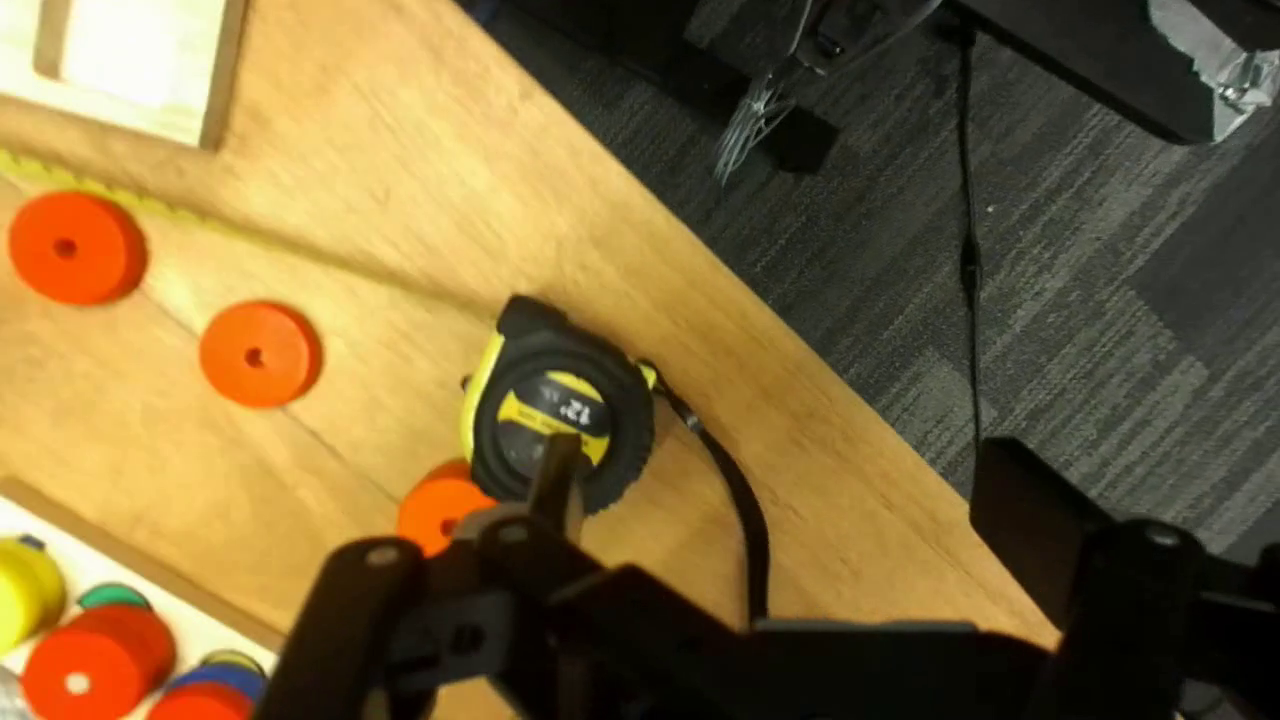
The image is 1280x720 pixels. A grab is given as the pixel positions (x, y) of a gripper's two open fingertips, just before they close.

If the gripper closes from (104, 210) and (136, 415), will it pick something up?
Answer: No

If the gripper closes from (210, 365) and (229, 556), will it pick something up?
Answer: No

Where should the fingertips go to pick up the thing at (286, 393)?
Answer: [[232, 272], [296, 431]]

